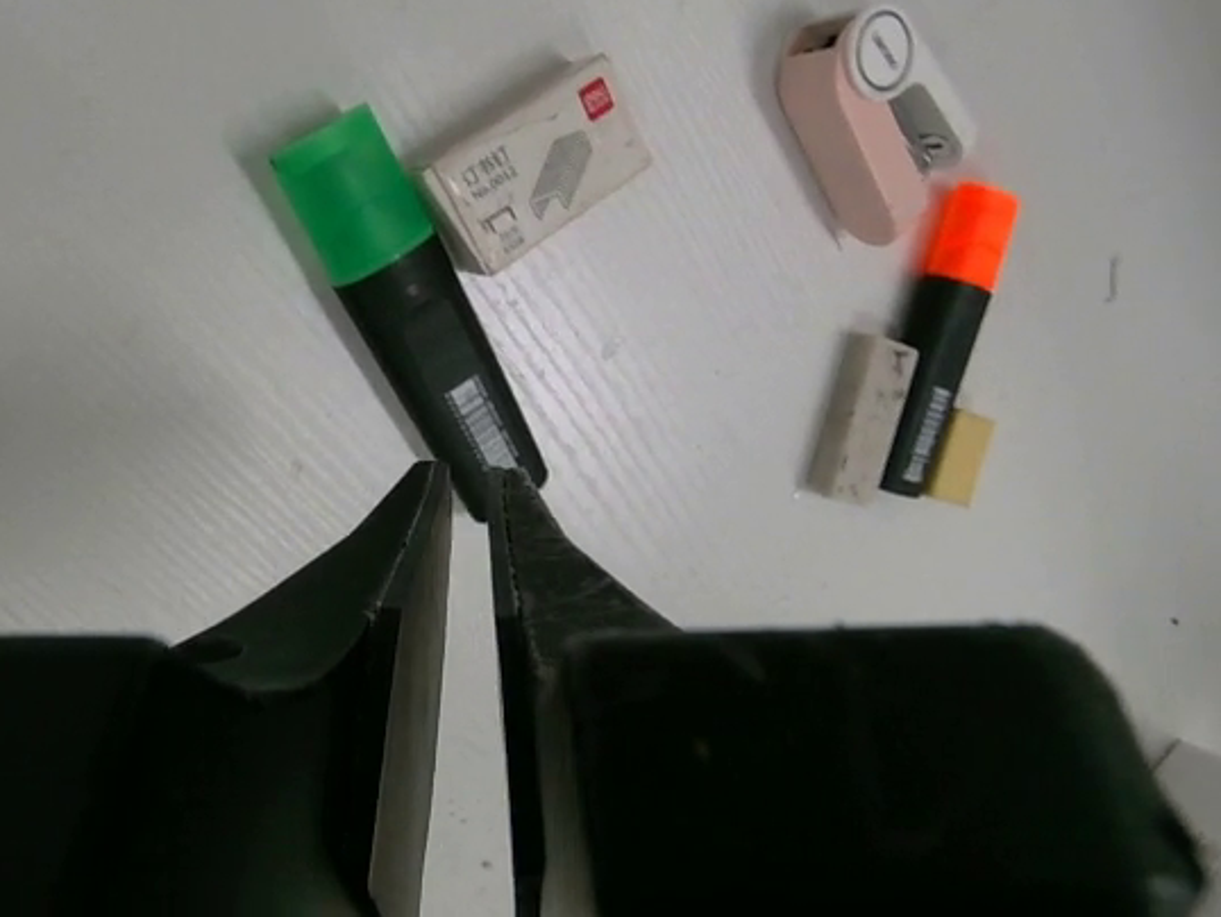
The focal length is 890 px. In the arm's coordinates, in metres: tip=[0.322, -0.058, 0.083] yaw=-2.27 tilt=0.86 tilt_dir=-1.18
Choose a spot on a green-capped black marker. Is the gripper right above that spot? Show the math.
Green-capped black marker: pixel (355, 200)
Spot straight below the gripper: (336, 413)
Offset right in the picture ≈ 0.000 m
Offset up in the picture ≈ 0.050 m
Picture right, in the arm's axes = (cos(yaw), sin(yaw)) = (cos(-2.27), sin(-2.27)) = (-0.644, -0.765)
Picture up, in the arm's axes = (-sin(yaw), cos(yaw)) = (0.765, -0.644)
Move = offset right × picture right + offset up × picture up = 0.000 × (-0.644, -0.765) + 0.050 × (0.765, -0.644) = (0.038, -0.032) m
Goal = tip + move = (0.322, -0.058) + (0.038, -0.032) = (0.360, -0.090) m
Distance to move = √(0.038² + (-0.032)²) = 0.050 m
Lined up (within 0.02 m)? 0.050 ≥ 0.02, so no
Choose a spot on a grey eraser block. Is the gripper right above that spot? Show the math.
Grey eraser block: pixel (874, 373)
Spot straight below the gripper: (336, 413)
Offset right in the picture ≈ 0.171 m
Offset up in the picture ≈ -0.001 m
Picture right, in the arm's axes = (cos(yaw), sin(yaw)) = (cos(-2.27), sin(-2.27)) = (-0.644, -0.765)
Picture up, in the arm's axes = (-sin(yaw), cos(yaw)) = (0.765, -0.644)
Move = offset right × picture right + offset up × picture up = 0.171 × (-0.644, -0.765) + (-0.001) × (0.765, -0.644) = (-0.111, -0.130) m
Goal = tip + move = (0.322, -0.058) + (-0.111, -0.130) = (0.211, -0.188) m
Distance to move = √((-0.111)² + (-0.130)²) = 0.171 m
Lined up (within 0.02 m)? 0.171 ≥ 0.02, so no
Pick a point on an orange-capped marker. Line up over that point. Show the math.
Orange-capped marker: pixel (945, 309)
Spot straight below the gripper: (336, 413)
Offset right in the picture ≈ 0.200 m
Offset up in the picture ≈ 0.018 m
Picture right, in the arm's axes = (cos(yaw), sin(yaw)) = (cos(-2.27), sin(-2.27)) = (-0.644, -0.765)
Picture up, in the arm's axes = (-sin(yaw), cos(yaw)) = (0.765, -0.644)
Move = offset right × picture right + offset up × picture up = 0.200 × (-0.644, -0.765) + 0.018 × (0.765, -0.644) = (-0.115, -0.165) m
Goal = tip + move = (0.322, -0.058) + (-0.115, -0.165) = (0.207, -0.223) m
Distance to move = √((-0.115)² + (-0.165)²) = 0.201 m
Lined up before moving (within 0.02 m)? 0.201 ≥ 0.02, so no
